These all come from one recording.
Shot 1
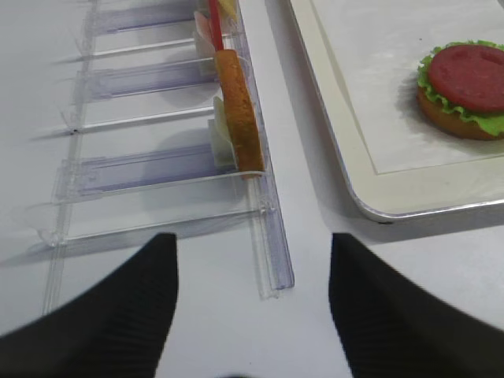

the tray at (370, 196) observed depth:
305 millimeters
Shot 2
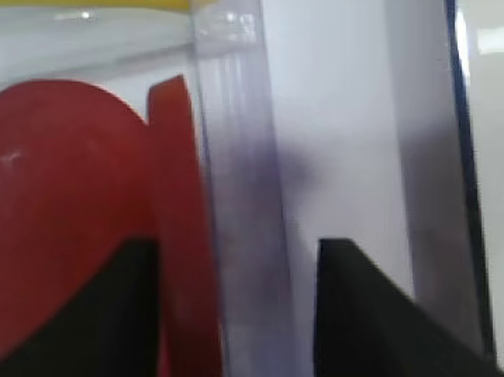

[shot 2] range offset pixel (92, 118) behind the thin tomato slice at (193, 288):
56 millimeters
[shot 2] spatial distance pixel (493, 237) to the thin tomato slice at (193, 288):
77 millimeters
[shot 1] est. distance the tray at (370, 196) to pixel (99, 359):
270 millimeters
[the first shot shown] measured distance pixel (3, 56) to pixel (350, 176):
415 millimeters
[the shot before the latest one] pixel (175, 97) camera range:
392 millimeters
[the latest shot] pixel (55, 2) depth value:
147 millimeters
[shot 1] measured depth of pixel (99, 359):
62 millimeters
